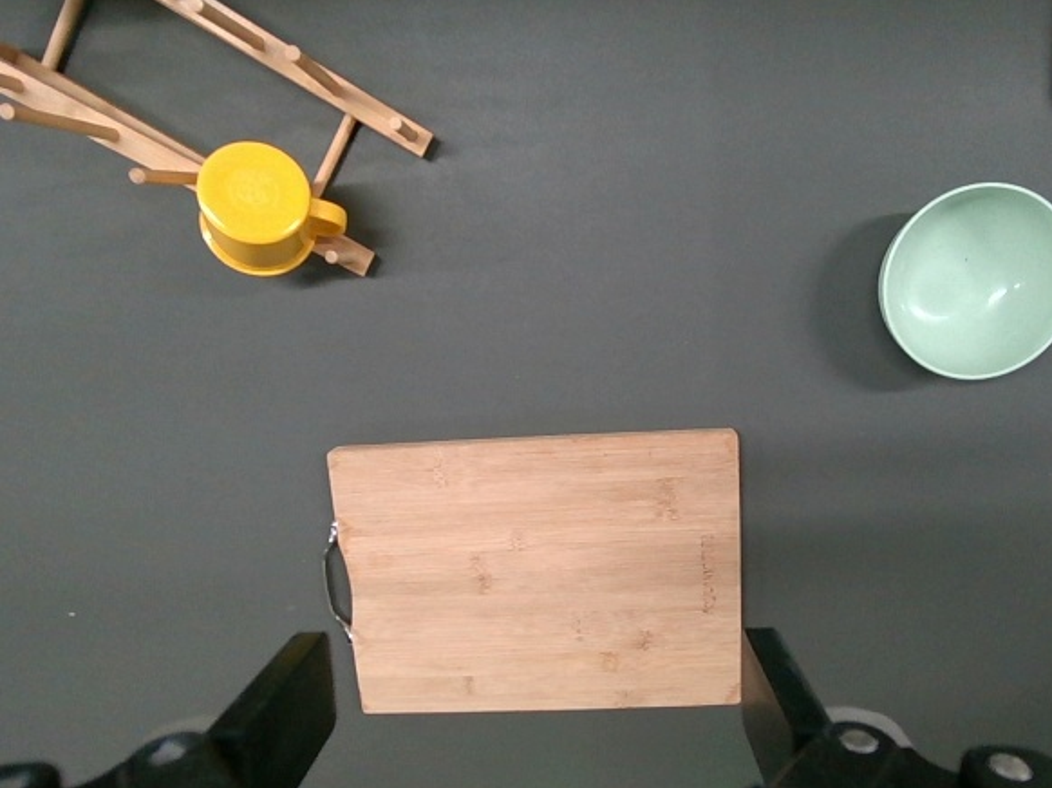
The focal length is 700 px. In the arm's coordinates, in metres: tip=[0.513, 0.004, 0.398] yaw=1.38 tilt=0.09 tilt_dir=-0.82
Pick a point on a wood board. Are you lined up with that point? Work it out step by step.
Wood board: at (537, 568)
Spot straight below the gripper: (598, 406)
Offset right in the image ≈ -0.052 m
Offset up in the image ≈ -0.133 m
Image right, in the arm's axes = (cos(yaw), sin(yaw)) = (cos(1.38), sin(1.38)) = (0.190, 0.982)
Image up, in the arm's axes = (-sin(yaw), cos(yaw)) = (-0.982, 0.190)
Move = offset right × image right + offset up × image up = -0.052 × (0.190, 0.982) + (-0.133) × (-0.982, 0.190) = (0.121, -0.076) m
Target = tip + move = (0.513, 0.004) + (0.121, -0.076) = (0.634, -0.072) m
Length of the move = √(0.121² + (-0.076)²) = 0.143 m
Lined up (within 0.02 m)? 0.143 ≥ 0.02, so no
